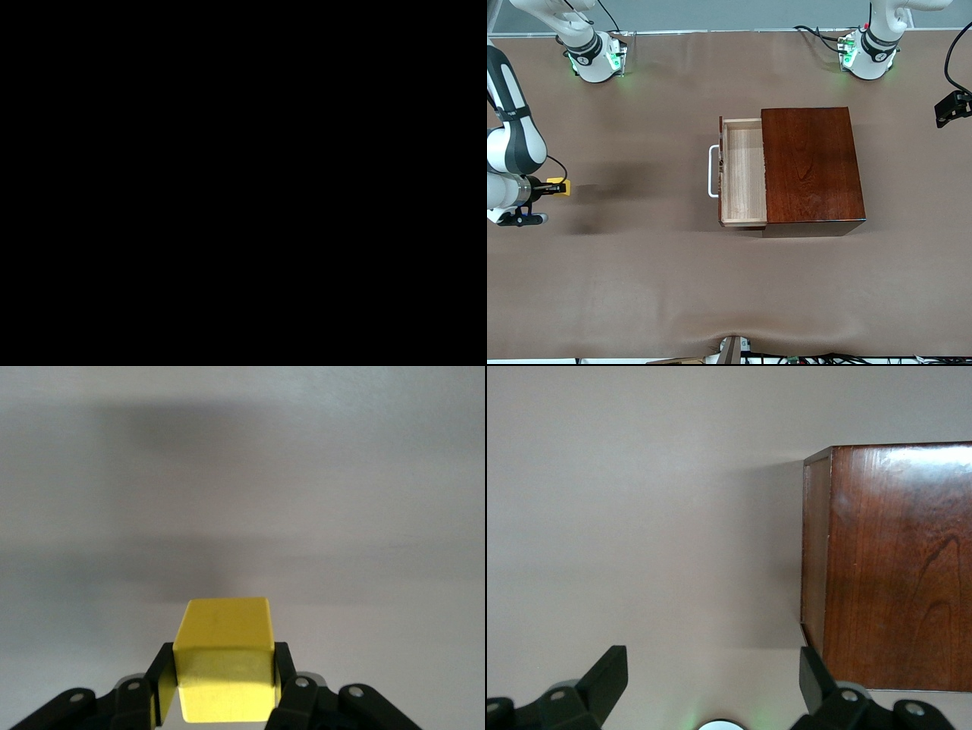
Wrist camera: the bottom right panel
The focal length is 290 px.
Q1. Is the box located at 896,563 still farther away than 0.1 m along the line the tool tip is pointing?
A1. Yes.

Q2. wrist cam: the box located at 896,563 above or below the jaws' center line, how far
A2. Up 0.027 m.

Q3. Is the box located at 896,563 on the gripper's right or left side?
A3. Right.

